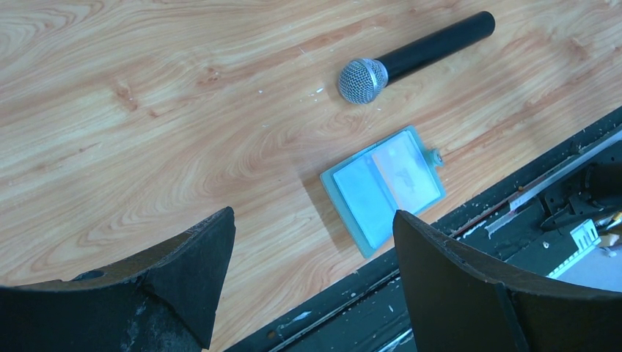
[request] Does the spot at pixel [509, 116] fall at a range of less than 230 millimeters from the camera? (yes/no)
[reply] No.
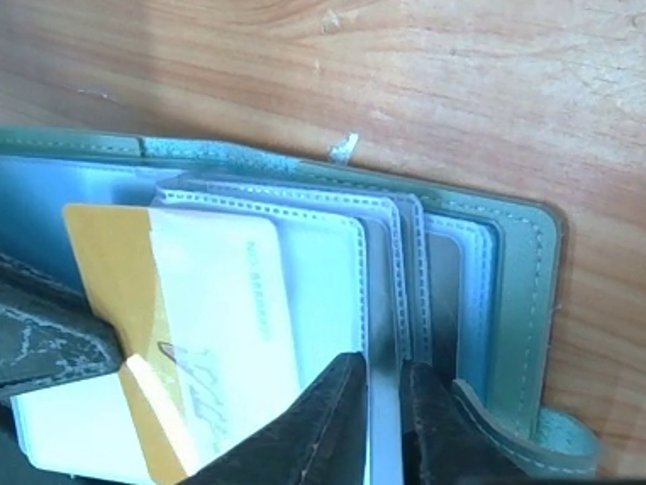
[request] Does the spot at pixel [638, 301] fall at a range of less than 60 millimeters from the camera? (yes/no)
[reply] No.
